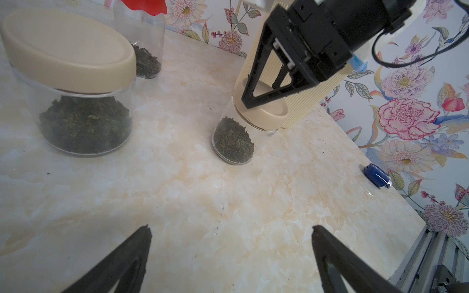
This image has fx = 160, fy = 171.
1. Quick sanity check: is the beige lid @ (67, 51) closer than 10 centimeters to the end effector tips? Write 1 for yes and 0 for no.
0
